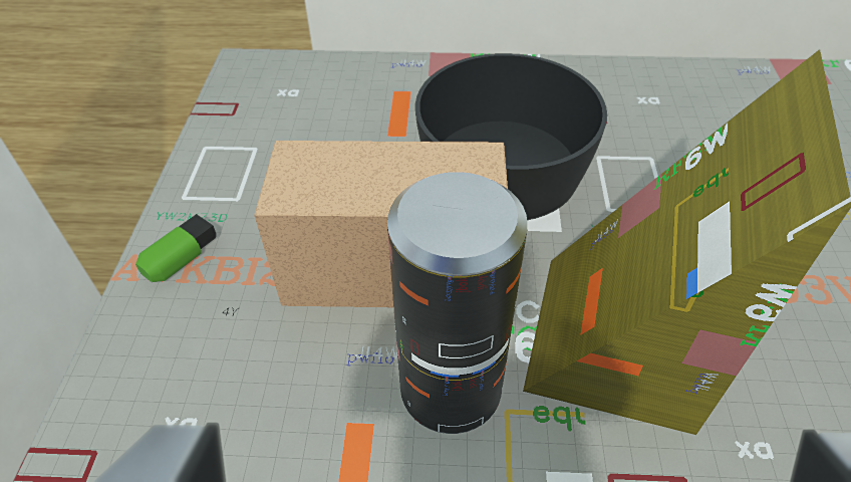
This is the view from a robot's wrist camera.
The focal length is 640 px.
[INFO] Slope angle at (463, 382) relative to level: 90 deg
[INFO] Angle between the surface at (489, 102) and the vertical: 12 deg
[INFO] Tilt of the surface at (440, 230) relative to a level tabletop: 0 deg
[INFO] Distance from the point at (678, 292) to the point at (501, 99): 0.256 meters
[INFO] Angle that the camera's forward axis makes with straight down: 42 deg
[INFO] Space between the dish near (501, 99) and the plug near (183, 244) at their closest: 0.141 meters
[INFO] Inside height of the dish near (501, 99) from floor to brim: 0.051 meters
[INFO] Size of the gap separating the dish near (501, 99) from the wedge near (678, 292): 0.035 meters
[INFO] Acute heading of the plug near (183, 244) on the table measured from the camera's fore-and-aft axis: 39 deg
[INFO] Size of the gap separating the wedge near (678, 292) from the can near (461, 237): 0.012 meters
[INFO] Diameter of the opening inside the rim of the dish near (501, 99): 0.118 meters
